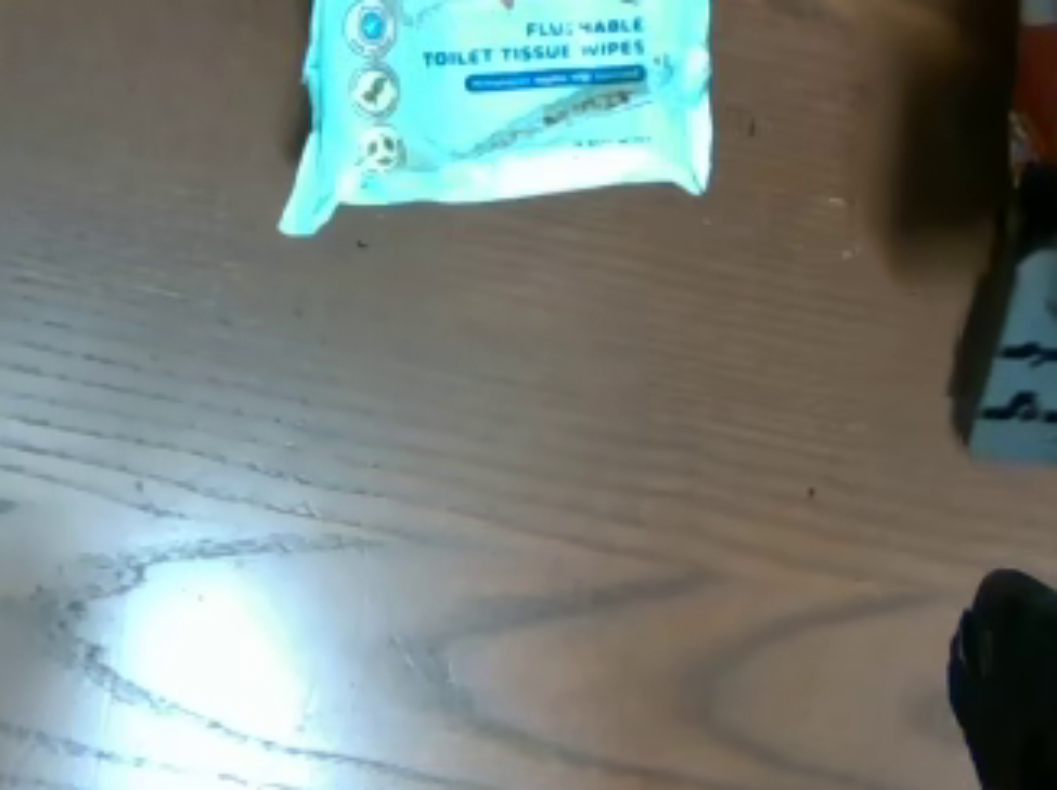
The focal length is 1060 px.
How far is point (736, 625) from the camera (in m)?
0.357
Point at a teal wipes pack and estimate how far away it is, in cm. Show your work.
Position in the image: (502, 60)
Edge pixels: (304, 83), (709, 48)
Size in the image = √((709 − 304)² + (83 − 48)²) = 407 px
True size ≈ 11.0 cm
Depth = focal length × true size ÷ size in the image = 1060 × 11.0 ÷ 407 = 28.6 cm
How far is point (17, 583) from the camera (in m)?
0.303
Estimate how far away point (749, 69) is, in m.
0.323
